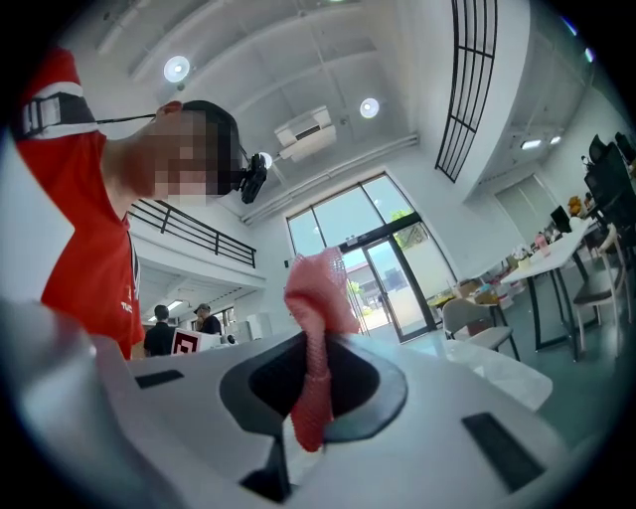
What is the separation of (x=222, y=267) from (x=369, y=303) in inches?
134.58

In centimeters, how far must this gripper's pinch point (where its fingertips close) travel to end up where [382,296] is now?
356.0

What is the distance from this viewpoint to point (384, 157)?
3960 mm

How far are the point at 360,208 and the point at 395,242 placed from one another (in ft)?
4.593

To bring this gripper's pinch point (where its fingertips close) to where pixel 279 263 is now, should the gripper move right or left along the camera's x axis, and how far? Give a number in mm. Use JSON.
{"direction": "left", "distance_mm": 1098}

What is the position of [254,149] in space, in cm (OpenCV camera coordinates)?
(-190.0, -313.2, 364.3)

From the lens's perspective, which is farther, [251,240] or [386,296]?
[251,240]

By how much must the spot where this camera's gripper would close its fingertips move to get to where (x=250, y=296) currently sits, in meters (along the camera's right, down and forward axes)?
(-1.985, 1.102, 3.930)

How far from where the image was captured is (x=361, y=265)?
363.8 centimetres

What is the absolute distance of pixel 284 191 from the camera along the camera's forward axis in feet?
13.606

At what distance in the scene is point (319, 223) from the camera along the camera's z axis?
437.1 centimetres

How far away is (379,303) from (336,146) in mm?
4842

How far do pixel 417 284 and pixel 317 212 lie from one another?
3388mm

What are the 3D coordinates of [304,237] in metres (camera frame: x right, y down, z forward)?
(-0.454, -0.578, 4.374)

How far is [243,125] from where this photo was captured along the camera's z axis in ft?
9.816

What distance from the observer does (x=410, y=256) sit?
324.5 cm

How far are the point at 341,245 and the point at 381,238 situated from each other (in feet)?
3.343

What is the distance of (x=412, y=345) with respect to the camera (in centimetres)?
236.1

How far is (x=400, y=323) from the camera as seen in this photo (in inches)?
114.45

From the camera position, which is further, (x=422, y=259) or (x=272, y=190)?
(x=272, y=190)

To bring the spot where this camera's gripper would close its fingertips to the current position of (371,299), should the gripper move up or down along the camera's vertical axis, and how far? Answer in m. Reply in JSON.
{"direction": "down", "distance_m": 0.950}

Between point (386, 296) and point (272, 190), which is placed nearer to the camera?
point (386, 296)

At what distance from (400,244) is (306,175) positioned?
3.524 metres

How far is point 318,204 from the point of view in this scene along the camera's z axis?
4.559m

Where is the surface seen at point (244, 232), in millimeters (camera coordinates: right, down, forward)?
(-2378, -781, 4439)
